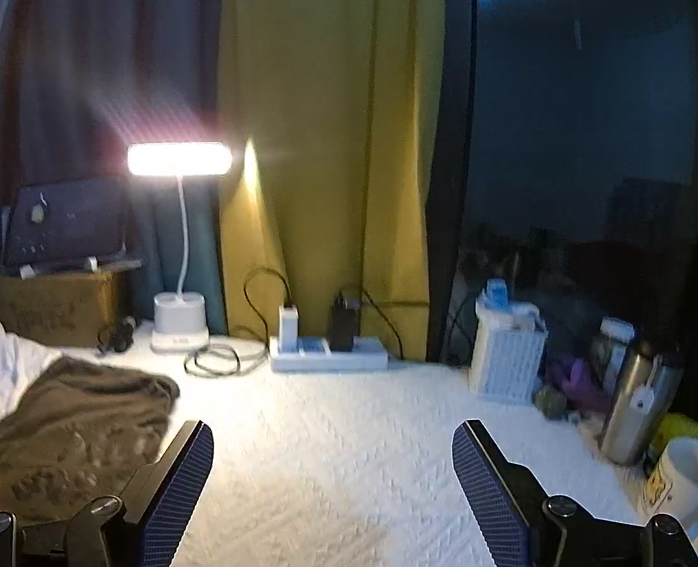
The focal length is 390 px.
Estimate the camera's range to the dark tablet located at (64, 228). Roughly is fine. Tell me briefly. Roughly 559 mm.
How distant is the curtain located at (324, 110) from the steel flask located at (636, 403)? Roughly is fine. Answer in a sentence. They're about 560 mm apart.
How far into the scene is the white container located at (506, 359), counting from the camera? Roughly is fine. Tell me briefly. Maybe 526 mm.
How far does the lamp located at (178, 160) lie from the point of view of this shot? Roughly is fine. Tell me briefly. Close to 524 mm.
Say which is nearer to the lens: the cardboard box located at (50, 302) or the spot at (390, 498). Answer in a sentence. The spot at (390, 498) sits closer.
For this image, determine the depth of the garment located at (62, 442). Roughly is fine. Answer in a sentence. I'd estimate 326 mm.
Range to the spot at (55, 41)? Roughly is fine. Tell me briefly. 508 mm.
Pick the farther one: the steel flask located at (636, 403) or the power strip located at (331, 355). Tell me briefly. The power strip, by depth.
